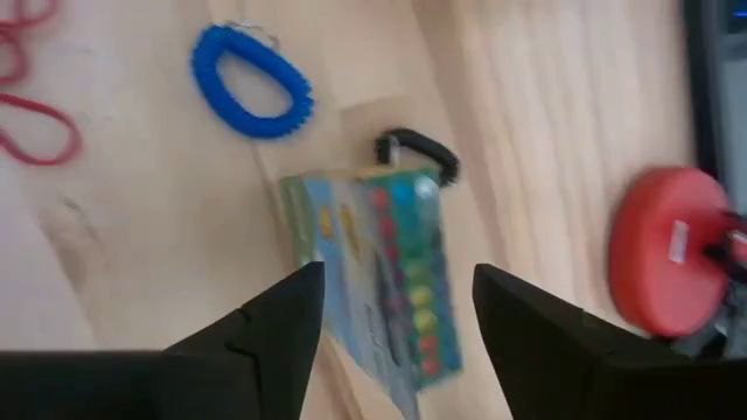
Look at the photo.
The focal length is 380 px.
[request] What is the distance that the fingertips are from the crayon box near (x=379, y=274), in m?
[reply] About 0.009 m.
